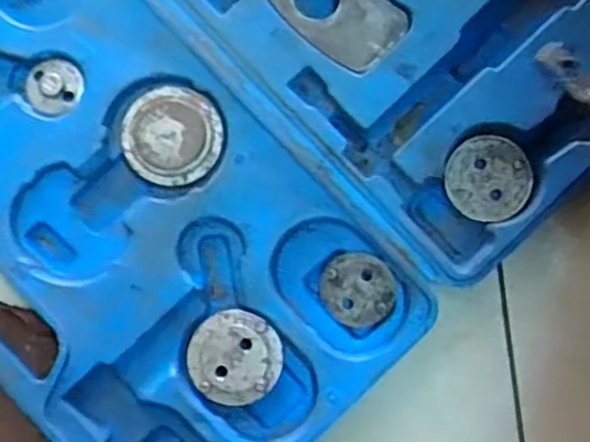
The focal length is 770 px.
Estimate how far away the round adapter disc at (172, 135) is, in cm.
41.8
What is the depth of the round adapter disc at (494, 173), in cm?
43.0
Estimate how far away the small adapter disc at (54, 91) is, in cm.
41.9
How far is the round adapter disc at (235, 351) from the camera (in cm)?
41.0
